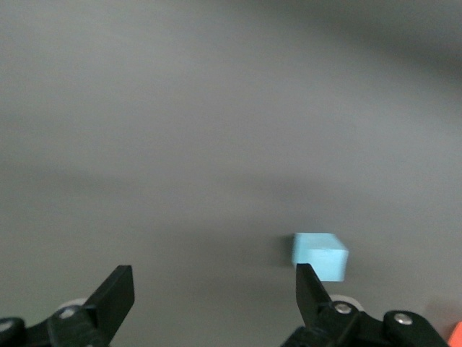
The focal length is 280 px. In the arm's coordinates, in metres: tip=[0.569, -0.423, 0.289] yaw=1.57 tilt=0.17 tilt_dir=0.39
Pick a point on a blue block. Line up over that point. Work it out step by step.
Blue block: pixel (323, 251)
Spot straight below the gripper: (214, 169)
Gap right in the picture ≈ 0.156 m
Gap up in the picture ≈ -0.110 m
Picture right, in the arm's axes = (cos(yaw), sin(yaw)) = (cos(1.57), sin(1.57)) = (0.001, 1.000)
Picture up, in the arm's axes = (-sin(yaw), cos(yaw)) = (-1.000, 0.001)
Move = gap right × picture right + gap up × picture up = 0.156 × (0.001, 1.000) + (-0.110) × (-1.000, 0.001) = (0.110, 0.156) m
New position = tip + move = (0.569, -0.423) + (0.110, 0.156) = (0.679, -0.267) m
Distance to move = √(0.110² + 0.156²) = 0.191 m
Lined up before moving (within 0.02 m)? 0.191 ≥ 0.02, so no
